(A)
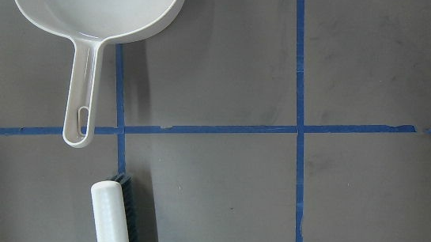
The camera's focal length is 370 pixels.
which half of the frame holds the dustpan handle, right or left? Left.
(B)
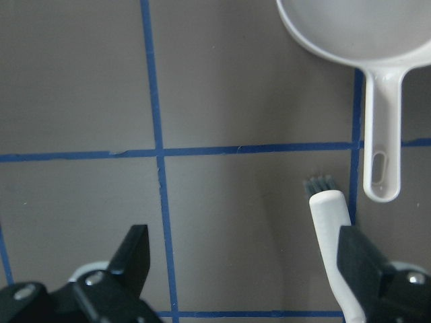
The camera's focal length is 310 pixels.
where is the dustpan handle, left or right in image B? Right.
